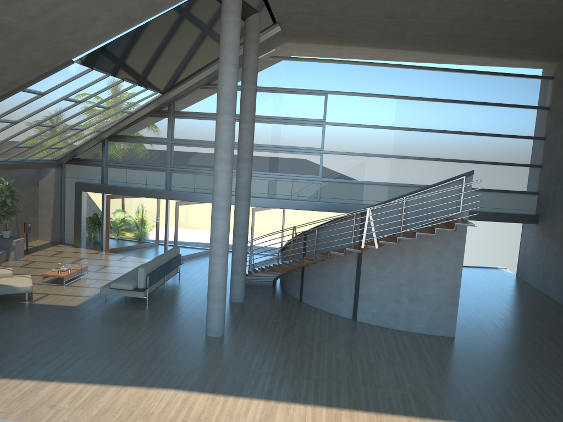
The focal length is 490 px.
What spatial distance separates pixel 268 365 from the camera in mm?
8630

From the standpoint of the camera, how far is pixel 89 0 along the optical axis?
762cm

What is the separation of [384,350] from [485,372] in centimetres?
186

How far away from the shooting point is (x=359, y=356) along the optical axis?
9273 millimetres

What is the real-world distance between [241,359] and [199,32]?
705 centimetres

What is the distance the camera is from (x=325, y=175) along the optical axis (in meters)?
15.6

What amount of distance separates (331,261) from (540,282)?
26.1 feet

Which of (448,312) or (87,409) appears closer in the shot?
(87,409)

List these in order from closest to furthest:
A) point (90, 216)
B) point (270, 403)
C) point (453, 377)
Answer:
point (270, 403), point (453, 377), point (90, 216)

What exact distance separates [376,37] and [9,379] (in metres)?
11.8

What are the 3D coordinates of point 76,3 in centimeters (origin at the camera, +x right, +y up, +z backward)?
(-317, 320, -753)

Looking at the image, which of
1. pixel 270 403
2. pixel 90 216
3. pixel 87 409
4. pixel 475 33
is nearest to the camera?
pixel 87 409

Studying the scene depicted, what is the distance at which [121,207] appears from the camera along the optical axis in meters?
16.7

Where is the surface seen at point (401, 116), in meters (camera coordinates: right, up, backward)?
(3.81, 2.99, -15.45)

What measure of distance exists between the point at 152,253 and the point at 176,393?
10028 millimetres

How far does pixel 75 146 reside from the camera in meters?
15.9

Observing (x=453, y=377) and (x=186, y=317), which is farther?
(x=186, y=317)

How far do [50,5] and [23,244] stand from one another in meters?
9.86

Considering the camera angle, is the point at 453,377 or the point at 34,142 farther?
the point at 34,142

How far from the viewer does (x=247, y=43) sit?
11357 mm

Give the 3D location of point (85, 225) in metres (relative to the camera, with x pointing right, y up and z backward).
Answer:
(-6.86, -0.51, -17.06)

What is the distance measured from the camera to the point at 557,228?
14.5 metres

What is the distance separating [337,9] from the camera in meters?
11.3
